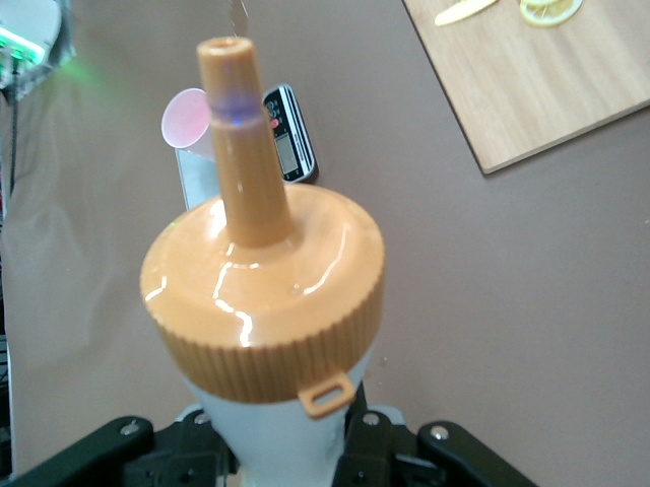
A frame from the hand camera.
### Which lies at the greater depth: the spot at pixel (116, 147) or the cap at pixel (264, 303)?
The spot at pixel (116, 147)

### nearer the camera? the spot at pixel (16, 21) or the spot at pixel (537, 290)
The spot at pixel (537, 290)

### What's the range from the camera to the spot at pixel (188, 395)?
Roughly 0.555 m

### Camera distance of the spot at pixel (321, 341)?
Roughly 0.073 m

